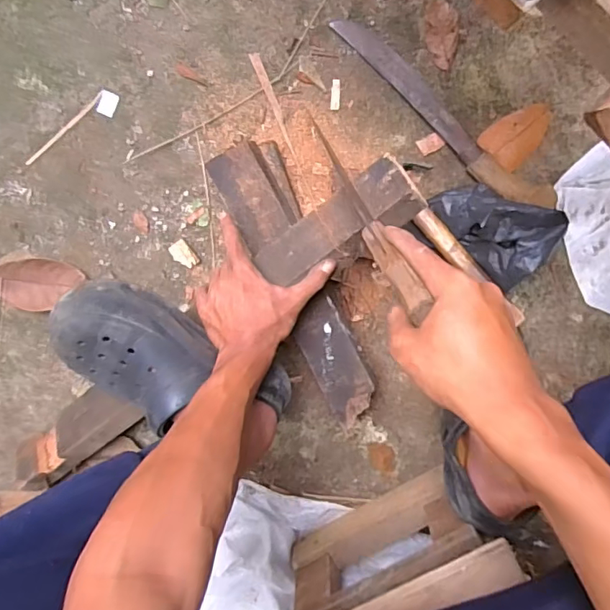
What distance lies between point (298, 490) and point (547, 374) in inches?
14.86

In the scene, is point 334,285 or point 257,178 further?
point 334,285

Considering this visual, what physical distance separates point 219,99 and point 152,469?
47.4 centimetres

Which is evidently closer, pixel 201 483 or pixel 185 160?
pixel 201 483

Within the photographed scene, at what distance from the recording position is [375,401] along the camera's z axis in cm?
72.0

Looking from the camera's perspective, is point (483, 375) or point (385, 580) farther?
point (385, 580)

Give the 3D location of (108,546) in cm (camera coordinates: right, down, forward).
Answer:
(-11.9, 14.4, 32.1)

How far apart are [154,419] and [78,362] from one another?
96 mm

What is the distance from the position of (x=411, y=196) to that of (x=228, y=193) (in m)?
0.22

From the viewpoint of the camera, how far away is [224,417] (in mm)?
433

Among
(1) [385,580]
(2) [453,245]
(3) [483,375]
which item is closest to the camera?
(3) [483,375]

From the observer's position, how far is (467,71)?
625 mm

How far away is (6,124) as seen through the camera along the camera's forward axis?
0.67 m

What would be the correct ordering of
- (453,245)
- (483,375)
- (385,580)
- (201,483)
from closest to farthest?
1. (483,375)
2. (201,483)
3. (385,580)
4. (453,245)

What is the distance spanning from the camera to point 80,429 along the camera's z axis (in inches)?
26.26

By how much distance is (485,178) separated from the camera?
2.067ft

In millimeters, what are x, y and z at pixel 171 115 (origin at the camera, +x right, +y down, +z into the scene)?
(-177, -253, 650)

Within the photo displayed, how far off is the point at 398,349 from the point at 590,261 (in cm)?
46.2

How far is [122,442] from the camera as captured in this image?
699 mm

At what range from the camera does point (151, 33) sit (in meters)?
0.63

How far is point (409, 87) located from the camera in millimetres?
629

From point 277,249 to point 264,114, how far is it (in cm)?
20.6

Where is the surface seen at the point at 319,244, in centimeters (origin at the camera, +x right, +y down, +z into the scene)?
(1.5, -6.5, 52.8)
